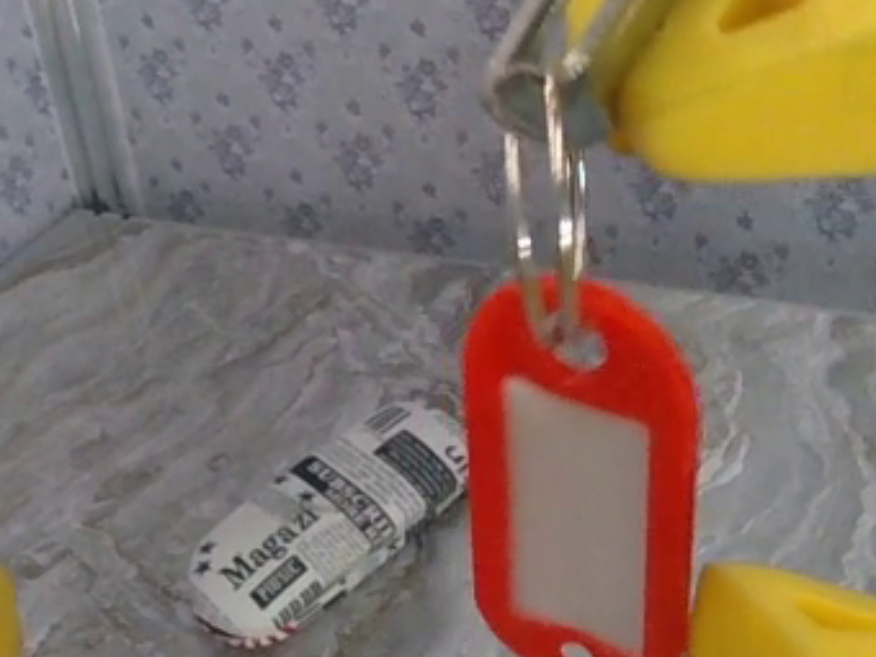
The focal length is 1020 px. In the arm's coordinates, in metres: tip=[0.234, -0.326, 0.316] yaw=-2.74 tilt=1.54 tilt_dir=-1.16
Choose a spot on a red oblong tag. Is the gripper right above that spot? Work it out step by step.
Red oblong tag: pixel (578, 452)
Where the gripper would land: below the picture
Gap right in the picture: about 0.021 m
Gap up in the picture: about 0.001 m
Picture right, in the arm's axes = (cos(yaw), sin(yaw)) = (cos(-2.74), sin(-2.74)) = (-0.920, -0.391)
Picture up, in the arm's axes = (-sin(yaw), cos(yaw)) = (0.391, -0.920)
Move = gap right * picture right + gap up * picture up = 0.021 * (-0.920, -0.391) + 0.001 * (0.391, -0.920) = (-0.019, -0.009) m
New position = tip + move = (0.234, -0.326) + (-0.019, -0.009) = (0.215, -0.335) m
Distance to move = sqrt((-0.019)^2 + (-0.009)^2) = 0.021 m
Lined up (within 0.02 m)? 0.021 >= 0.02, so no
